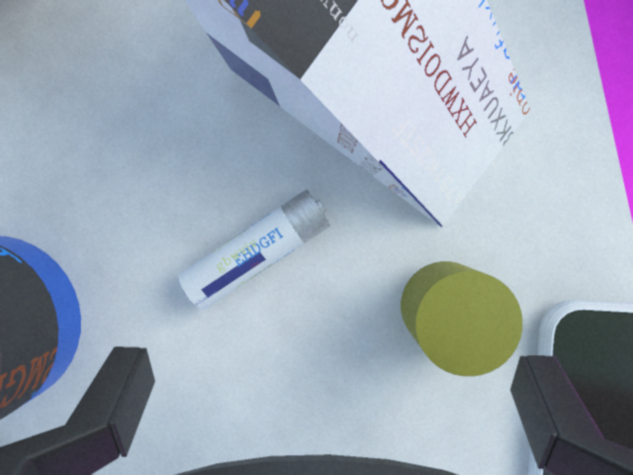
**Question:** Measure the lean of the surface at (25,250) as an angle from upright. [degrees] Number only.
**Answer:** 0

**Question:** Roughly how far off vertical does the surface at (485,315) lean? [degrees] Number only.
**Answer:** 90

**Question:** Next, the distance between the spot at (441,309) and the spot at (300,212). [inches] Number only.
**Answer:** 2.0

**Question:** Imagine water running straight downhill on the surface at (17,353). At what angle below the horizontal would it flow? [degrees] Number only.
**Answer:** 90

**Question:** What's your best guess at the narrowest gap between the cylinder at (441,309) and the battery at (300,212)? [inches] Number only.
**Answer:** 1.3

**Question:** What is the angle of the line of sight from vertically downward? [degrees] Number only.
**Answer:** 3

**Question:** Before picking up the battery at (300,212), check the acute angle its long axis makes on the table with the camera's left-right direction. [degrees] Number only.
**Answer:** 33

